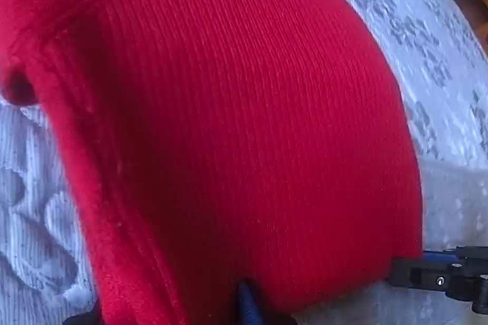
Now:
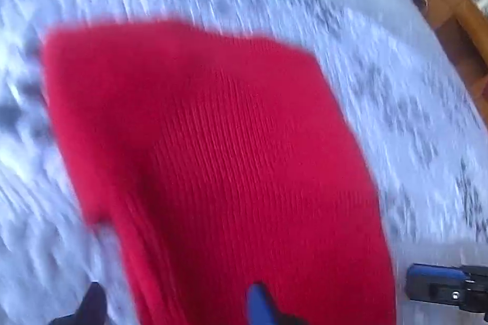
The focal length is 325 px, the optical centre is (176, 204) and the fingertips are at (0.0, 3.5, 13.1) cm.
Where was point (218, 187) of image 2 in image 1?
[198, 54]
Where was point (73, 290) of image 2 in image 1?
[1, 199]
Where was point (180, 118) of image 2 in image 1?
out of view
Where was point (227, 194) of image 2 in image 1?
[211, 64]
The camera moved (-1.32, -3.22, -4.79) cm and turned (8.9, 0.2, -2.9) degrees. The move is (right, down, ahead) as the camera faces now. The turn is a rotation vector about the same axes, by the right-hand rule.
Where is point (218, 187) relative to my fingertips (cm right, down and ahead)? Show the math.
In image 1: (198, 54)
Lens distortion: too large to triangulate
Estimated depth ≈ 19.0 cm
Right of the camera = (x - centre x) × depth / focal length = (218 - 176) × 19.0 / 325 = 2.5 cm
Down from the camera = (y - centre y) × depth / focal length = (187 - 204) × 19.0 / 325 = -1.0 cm
Offset = (right, down, depth) - fingertips = (2.5, -1.0, 19.0) - (0.0, 3.5, 13.1) = (2.5, -4.5, 5.9) cm
If I closed now, would that point be between the fingertips? no
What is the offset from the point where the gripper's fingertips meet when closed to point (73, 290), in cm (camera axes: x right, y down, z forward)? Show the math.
In image 1: (1, 199)
Lens distortion: too large to triangulate
Estimated depth ≈ 15.2 cm
Right of the camera ≈ -5.1 cm
Down from the camera ≈ 4.3 cm
Offset = (right, down, depth) - fingertips = (-5.1, 4.3, 15.2) - (0.0, 3.5, 13.1) = (-5.1, 0.8, 2.1) cm
If I closed now, would that point be between the fingertips? no
